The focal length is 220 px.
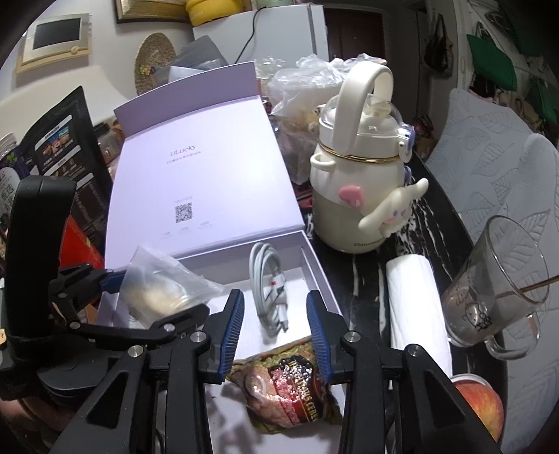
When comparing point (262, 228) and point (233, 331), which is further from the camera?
point (262, 228)

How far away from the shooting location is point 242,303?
11.7cm

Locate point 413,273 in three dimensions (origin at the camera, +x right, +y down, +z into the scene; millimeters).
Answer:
(133, 34, 174)

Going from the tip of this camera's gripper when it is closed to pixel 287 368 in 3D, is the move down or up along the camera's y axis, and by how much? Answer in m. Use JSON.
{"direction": "down", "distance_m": 0.049}

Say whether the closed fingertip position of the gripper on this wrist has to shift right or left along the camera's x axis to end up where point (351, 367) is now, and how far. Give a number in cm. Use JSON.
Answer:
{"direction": "right", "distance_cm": 2.5}

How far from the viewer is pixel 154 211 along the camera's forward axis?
203mm

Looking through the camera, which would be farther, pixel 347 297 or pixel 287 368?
pixel 347 297

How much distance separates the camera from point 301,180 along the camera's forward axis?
0.32m

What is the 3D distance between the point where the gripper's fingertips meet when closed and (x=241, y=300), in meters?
0.02

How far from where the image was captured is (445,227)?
244 mm

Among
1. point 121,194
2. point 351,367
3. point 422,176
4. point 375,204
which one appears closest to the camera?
point 351,367

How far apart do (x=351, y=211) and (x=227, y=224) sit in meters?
0.11

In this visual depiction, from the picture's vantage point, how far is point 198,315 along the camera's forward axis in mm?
141

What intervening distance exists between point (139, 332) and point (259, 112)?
270 mm

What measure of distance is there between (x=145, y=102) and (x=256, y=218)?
0.25 m

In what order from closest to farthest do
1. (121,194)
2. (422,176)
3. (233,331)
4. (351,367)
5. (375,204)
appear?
(351,367) < (233,331) < (375,204) < (121,194) < (422,176)

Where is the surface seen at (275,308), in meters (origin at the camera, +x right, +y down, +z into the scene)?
(0.001, 0.059, 0.173)

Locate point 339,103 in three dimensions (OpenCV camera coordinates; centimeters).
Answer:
(4.5, -9.4, 12.4)

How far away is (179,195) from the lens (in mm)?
208

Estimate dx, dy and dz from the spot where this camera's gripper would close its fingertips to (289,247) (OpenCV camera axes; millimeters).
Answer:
(12, -28, 75)

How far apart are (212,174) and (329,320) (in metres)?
0.19

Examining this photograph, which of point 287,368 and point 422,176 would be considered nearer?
point 287,368

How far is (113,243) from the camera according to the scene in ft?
0.63

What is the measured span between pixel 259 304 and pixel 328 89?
0.25m

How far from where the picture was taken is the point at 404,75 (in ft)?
6.17

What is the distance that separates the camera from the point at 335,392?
0.14 metres

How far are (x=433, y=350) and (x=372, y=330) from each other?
0.212 feet
